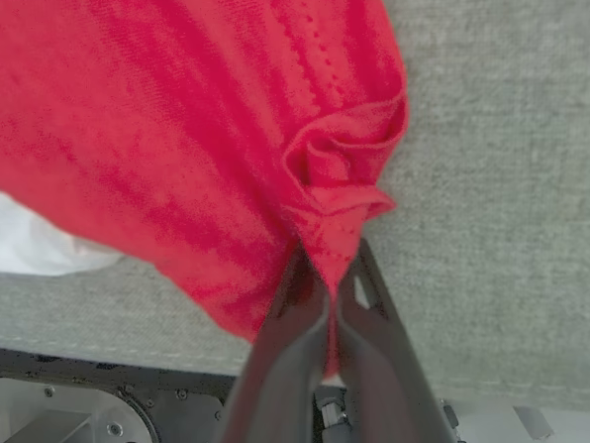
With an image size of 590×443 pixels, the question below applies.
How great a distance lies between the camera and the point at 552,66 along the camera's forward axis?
78 mm

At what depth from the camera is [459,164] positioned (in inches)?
3.45

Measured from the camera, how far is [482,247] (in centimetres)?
9.2

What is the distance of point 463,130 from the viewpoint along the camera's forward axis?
85mm
